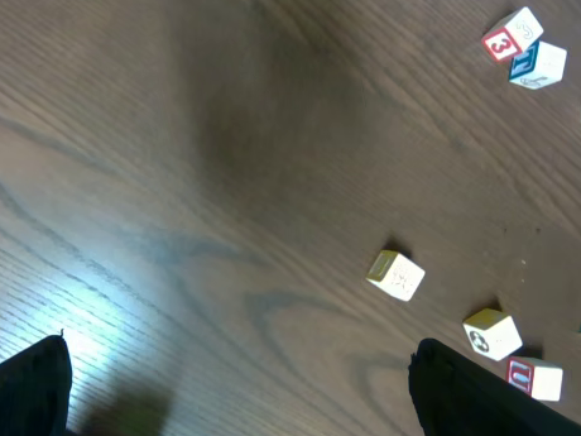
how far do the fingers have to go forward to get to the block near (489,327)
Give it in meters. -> about 0.209 meters
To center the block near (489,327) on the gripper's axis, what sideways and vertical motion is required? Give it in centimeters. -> right 21.9 centimeters and down 17.6 centimeters
